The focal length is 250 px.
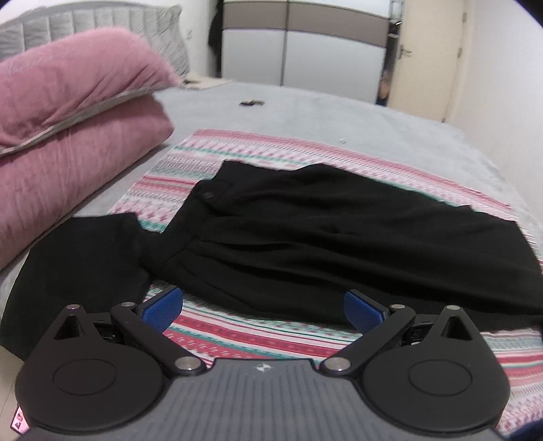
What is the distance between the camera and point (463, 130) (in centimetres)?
173.6

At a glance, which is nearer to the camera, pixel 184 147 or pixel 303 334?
pixel 303 334

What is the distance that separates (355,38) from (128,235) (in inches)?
85.33

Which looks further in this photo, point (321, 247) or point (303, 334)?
point (321, 247)

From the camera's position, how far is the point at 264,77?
6.509ft

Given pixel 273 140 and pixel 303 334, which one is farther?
pixel 273 140

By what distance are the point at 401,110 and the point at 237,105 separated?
1917 millimetres

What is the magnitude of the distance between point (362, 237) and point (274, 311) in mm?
179

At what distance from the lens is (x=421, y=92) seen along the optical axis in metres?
1.898

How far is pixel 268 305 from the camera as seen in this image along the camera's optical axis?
29.1cm

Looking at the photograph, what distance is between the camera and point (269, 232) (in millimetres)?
376

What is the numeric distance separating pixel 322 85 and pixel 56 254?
218.7 cm

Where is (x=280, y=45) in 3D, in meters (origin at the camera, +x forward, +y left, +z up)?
(1.755, -0.109, 1.571)

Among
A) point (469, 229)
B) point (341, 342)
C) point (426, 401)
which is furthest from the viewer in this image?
point (469, 229)

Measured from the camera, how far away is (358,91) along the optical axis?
5.987 ft

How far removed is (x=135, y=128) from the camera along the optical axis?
0.506 metres

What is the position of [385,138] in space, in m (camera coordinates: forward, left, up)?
(0.913, -0.486, 0.366)

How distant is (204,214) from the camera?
1.347ft

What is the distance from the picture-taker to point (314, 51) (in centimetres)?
170.8

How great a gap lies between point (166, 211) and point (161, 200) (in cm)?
4.1

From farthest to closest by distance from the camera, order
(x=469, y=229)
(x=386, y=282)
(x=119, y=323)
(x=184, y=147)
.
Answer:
(x=184, y=147) > (x=469, y=229) > (x=386, y=282) > (x=119, y=323)

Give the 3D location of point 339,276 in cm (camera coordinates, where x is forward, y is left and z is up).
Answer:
(33.2, -10.0, -6.9)

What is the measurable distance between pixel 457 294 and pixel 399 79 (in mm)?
2435
